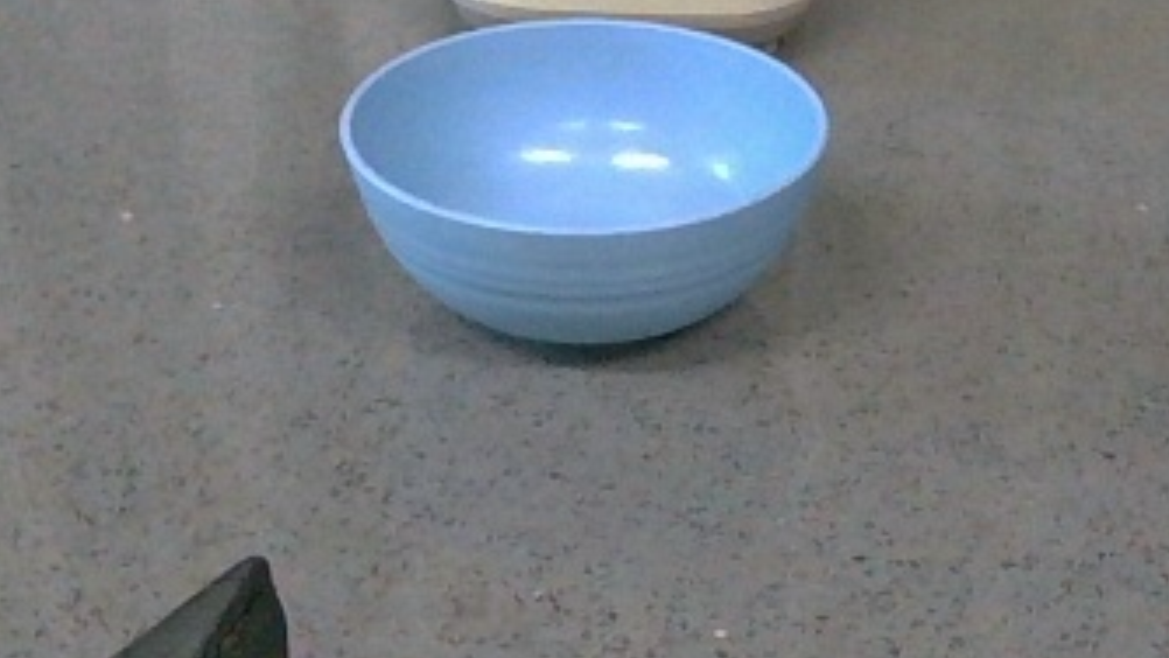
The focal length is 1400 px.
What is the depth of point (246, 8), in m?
0.60
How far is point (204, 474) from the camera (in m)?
0.34
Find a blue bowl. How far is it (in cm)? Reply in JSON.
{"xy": [579, 176], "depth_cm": 44.3}
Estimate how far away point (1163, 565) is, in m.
0.32
